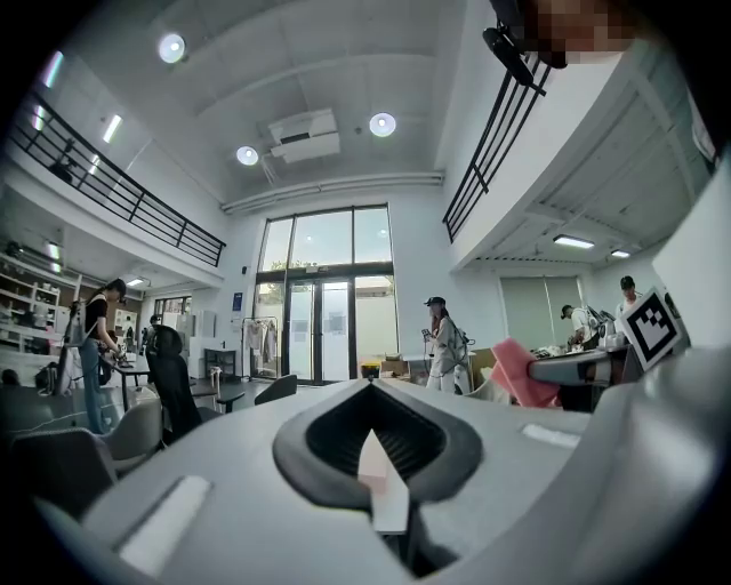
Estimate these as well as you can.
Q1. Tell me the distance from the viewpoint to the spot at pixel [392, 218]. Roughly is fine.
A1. Roughly 376 centimeters

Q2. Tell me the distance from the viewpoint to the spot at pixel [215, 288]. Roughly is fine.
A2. Roughly 369 centimeters

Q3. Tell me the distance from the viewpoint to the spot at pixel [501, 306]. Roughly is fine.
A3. Roughly 310 centimeters

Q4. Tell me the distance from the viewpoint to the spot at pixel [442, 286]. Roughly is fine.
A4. Roughly 331 centimeters

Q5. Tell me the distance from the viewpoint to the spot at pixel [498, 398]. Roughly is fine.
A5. Roughly 89 centimeters

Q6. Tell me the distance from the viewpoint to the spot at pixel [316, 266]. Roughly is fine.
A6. Roughly 382 centimeters

